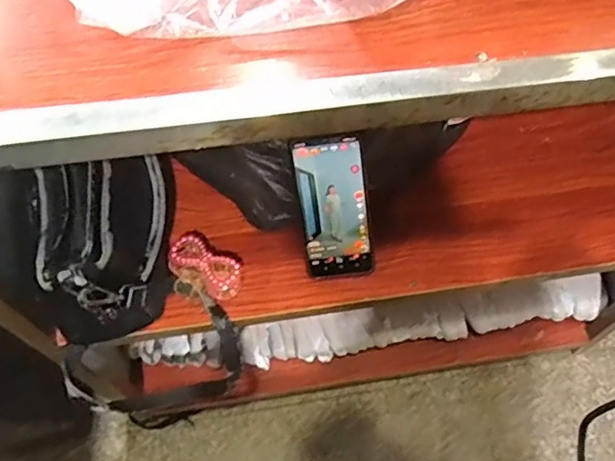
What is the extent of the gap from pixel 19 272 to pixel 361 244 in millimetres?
344

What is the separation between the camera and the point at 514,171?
2.415 feet

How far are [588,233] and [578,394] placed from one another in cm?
46.1

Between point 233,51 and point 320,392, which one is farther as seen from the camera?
point 320,392

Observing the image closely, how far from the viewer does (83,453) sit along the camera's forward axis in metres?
0.953

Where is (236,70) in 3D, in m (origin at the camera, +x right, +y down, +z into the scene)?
(-0.047, -0.105, 0.359)

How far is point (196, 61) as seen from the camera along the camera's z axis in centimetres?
36.6

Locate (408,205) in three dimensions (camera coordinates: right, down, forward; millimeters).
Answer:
(116, -29, 621)

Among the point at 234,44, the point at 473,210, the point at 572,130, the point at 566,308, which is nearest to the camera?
the point at 234,44

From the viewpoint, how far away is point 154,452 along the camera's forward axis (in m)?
0.951

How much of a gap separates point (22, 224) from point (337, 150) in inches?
12.86

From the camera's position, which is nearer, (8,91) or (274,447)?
(8,91)

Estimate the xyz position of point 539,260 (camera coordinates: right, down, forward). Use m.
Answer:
(0.274, 0.035, 0.639)

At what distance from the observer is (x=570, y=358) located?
1.007 meters

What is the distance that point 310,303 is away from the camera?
2.037 ft

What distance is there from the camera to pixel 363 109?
0.339 m

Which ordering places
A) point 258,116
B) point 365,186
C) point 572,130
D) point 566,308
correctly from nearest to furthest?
point 258,116, point 365,186, point 572,130, point 566,308

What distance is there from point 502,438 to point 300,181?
2.242ft

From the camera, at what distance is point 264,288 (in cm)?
62.6

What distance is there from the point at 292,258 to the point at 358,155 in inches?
5.90

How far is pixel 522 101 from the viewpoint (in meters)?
0.353

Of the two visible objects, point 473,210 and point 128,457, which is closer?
point 473,210

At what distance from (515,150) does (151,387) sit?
670mm
